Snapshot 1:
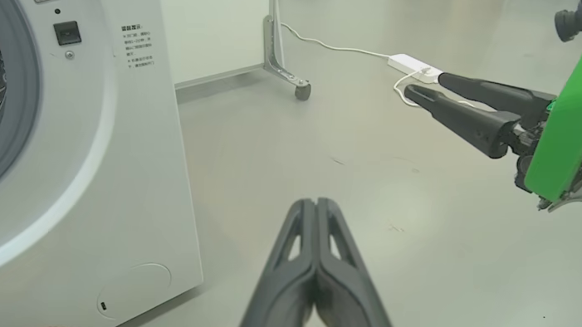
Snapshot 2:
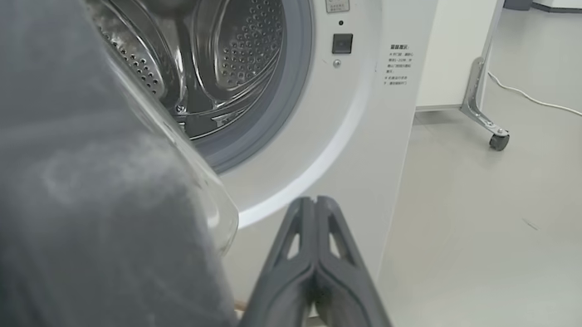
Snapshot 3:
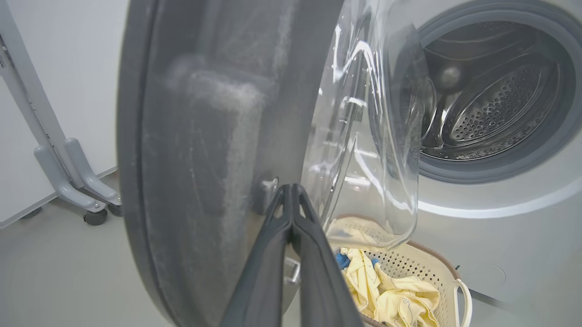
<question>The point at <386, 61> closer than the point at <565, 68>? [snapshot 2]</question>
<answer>Yes</answer>
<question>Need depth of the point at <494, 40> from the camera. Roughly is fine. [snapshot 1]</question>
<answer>~1.81 meters</answer>
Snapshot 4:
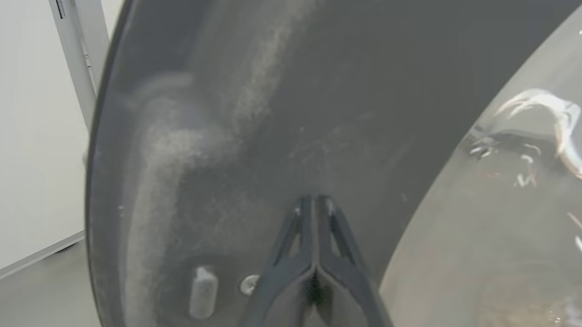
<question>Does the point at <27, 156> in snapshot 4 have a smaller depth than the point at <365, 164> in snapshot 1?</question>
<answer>Yes</answer>
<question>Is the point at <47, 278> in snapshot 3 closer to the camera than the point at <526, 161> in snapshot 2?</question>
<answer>Yes</answer>
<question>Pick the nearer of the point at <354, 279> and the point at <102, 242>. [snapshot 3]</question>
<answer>The point at <354, 279></answer>
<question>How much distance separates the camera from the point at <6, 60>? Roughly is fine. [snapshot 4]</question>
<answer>~0.52 meters</answer>
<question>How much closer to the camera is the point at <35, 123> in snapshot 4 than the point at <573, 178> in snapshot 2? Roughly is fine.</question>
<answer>0.49 meters</answer>
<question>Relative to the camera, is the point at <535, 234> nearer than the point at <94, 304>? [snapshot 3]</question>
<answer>Yes</answer>
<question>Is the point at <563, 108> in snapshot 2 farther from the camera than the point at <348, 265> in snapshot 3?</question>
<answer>Yes</answer>
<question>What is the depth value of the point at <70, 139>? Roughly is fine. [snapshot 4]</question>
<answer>~0.61 meters</answer>
